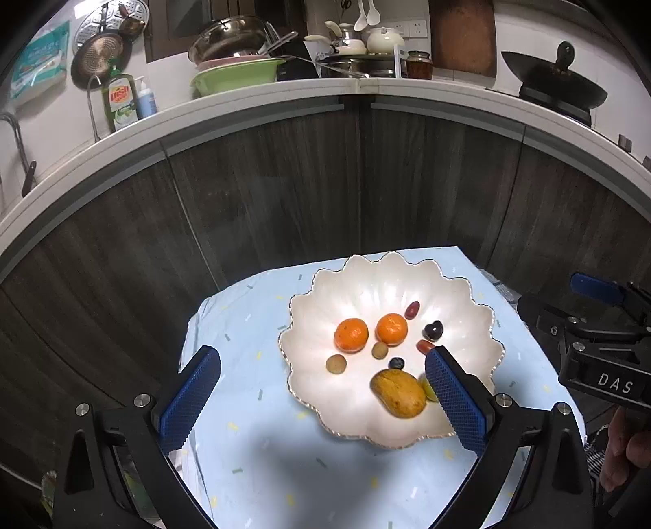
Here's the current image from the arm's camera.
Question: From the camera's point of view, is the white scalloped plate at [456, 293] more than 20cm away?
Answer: Yep

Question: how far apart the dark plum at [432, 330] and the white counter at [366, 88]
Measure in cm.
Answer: About 50.5cm

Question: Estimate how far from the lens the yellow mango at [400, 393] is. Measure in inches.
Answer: About 9.8in

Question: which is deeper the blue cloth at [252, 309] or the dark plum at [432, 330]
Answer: The blue cloth

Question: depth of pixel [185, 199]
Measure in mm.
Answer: About 359mm

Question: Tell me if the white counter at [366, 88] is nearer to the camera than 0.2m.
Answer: Nope

